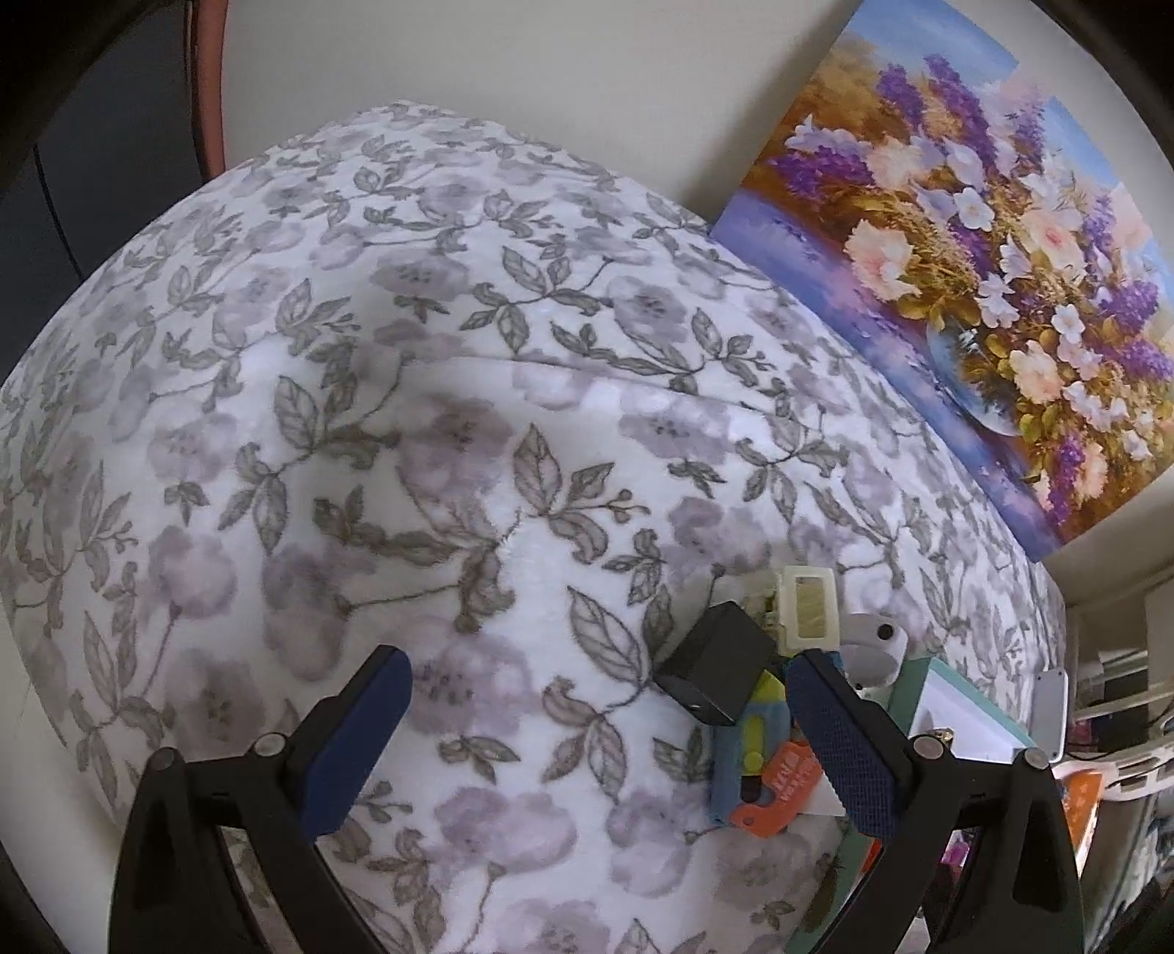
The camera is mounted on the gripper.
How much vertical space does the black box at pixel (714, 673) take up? 28 millimeters.
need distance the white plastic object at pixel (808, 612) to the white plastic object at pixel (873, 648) 44 millimeters.
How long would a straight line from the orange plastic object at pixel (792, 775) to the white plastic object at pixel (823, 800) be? 43 millimeters.
